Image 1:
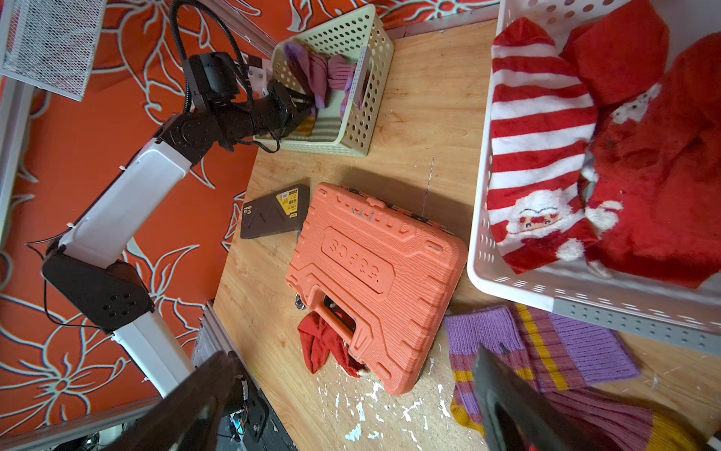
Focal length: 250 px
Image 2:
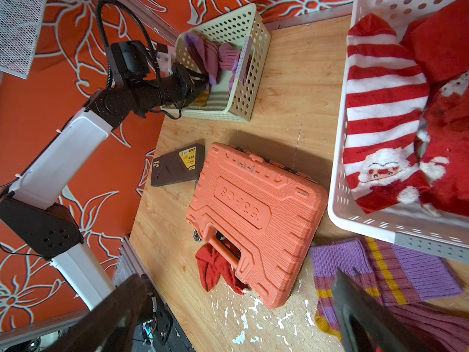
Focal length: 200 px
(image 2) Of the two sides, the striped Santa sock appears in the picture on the right.
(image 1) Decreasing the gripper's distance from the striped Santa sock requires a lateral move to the right.
